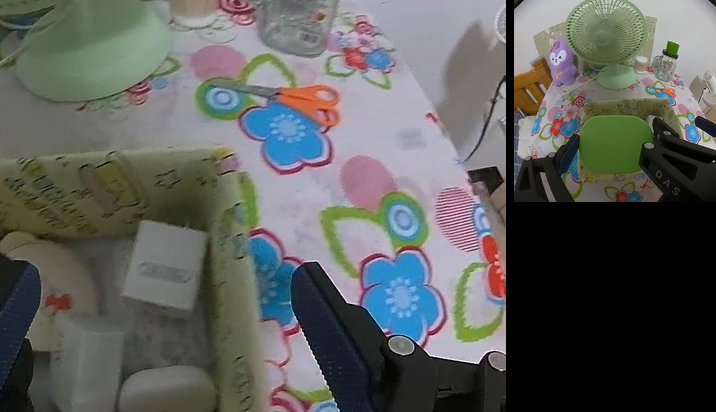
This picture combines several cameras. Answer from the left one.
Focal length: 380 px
[request] How far from the camera would you say point [367, 139] is?
[reply] about 341 millimetres
[request] Next: the patterned box at pixel [232, 236] or point [164, 67], which is closer to the camera?
[reply] the patterned box at pixel [232, 236]
[request] Please identify which of point [474, 64] and point [311, 307] is nearest the camera.
[reply] point [311, 307]
[request] From this vantage point, how far off is point [118, 361]?
[reply] about 181 millimetres
[request] What's the range from the camera to point [92, 124]?
[reply] about 312 millimetres
[request] depth from camera for point [367, 337]
[reply] about 86 millimetres
[request] distance from point [474, 64] to the patterned box at pixel [232, 236]?
[reply] about 781 millimetres
